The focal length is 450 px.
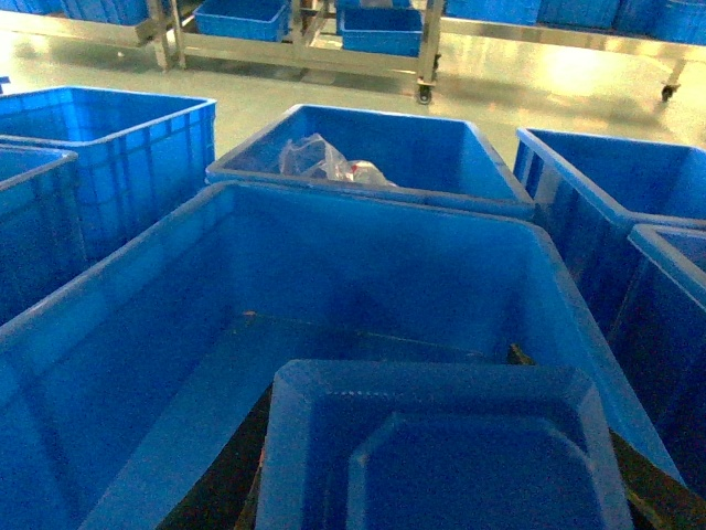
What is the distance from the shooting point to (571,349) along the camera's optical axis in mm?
281

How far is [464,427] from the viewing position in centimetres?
6.0

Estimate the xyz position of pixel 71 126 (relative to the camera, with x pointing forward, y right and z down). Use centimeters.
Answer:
(89.0, -58.5, -30.4)

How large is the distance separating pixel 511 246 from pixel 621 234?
0.126 m

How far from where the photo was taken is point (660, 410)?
1.215ft

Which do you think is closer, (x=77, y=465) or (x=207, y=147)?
(x=77, y=465)

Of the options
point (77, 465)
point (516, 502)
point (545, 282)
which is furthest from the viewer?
point (545, 282)

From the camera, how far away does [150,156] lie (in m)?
0.663

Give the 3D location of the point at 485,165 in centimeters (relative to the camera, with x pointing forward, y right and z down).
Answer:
(64.3, 17.8, -16.2)

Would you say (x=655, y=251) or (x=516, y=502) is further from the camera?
(x=655, y=251)

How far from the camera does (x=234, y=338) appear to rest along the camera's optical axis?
1.558 feet

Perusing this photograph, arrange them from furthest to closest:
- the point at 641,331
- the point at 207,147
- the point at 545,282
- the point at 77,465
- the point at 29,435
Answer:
1. the point at 207,147
2. the point at 641,331
3. the point at 545,282
4. the point at 77,465
5. the point at 29,435

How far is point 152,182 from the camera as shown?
0.680m

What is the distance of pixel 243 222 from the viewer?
46.5cm

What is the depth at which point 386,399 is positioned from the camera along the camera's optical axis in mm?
61

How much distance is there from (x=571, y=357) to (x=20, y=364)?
1.018ft

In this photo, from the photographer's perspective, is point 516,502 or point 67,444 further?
point 67,444

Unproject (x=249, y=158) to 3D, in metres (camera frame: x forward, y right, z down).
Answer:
(0.568, -0.144, -0.152)

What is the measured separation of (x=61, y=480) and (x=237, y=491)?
28.1 cm

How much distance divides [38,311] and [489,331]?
1.247 feet

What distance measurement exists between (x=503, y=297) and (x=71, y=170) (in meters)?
0.479

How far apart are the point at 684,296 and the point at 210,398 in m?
0.410

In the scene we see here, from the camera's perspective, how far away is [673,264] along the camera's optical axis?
364 mm
